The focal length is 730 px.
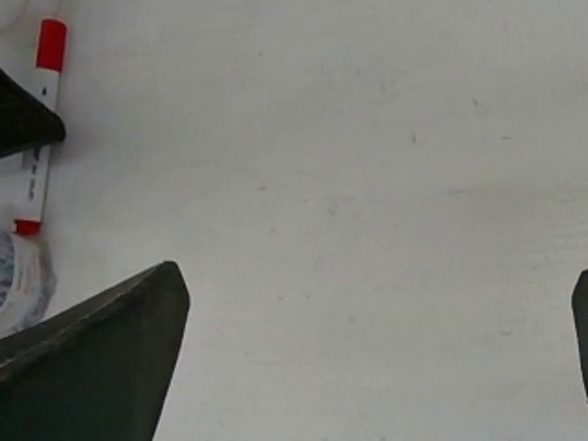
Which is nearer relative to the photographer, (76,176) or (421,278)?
(421,278)

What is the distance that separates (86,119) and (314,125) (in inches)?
5.74

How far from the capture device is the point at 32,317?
1.311 ft

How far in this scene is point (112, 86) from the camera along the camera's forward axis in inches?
16.13

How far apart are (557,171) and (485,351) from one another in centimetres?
7.5

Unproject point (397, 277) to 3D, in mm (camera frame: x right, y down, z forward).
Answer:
(43, 23, 299)

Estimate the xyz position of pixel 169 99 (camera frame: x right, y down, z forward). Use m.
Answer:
(-0.062, -0.062, 0.386)

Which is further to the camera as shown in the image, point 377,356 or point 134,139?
point 134,139

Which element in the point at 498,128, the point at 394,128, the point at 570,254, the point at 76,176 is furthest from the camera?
the point at 76,176

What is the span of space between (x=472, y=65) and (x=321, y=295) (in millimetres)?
117

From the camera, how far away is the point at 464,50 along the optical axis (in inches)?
11.86

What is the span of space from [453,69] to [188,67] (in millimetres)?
146

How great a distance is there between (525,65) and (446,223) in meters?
0.072

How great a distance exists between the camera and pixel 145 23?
406 mm

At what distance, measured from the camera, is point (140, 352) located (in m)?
0.134

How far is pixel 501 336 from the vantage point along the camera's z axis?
27.1 cm

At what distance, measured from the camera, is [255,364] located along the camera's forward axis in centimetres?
32.9

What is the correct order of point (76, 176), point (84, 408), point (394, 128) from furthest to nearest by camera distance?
point (76, 176) → point (394, 128) → point (84, 408)

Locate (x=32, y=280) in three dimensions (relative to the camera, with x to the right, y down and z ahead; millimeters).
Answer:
(-130, 30, 392)

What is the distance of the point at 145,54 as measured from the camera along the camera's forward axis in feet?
1.317

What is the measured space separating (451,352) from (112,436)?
18.4cm

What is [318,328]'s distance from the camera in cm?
31.5

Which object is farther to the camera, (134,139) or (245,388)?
(134,139)
